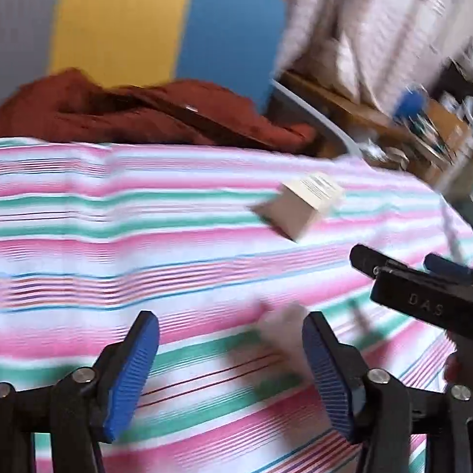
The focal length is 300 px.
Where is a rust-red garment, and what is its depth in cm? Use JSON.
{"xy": [139, 115], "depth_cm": 46.6}
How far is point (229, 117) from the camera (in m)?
0.544
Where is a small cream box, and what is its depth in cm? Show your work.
Pixel: (303, 208)
Edge pixels: (283, 184), (316, 220)
Apparent size = sqrt((316 - 283)^2 + (220 - 184)^2) = 49 px
True size ≈ 5.5 cm
Distance from the camera = focal length * true size / apparent size = 300 * 5.5 / 49 = 33.7 cm
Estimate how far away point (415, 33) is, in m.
1.130
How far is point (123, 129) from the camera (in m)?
0.442
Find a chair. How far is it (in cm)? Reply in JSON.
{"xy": [120, 17], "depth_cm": 63.4}
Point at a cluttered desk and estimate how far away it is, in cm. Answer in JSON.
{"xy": [432, 125], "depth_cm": 166.5}
